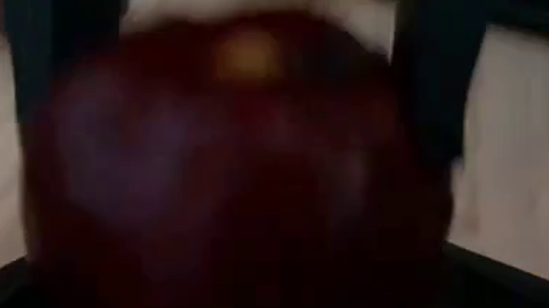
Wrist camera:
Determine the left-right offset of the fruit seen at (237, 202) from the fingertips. 0.007 m to the left
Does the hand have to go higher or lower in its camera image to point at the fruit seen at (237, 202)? Up
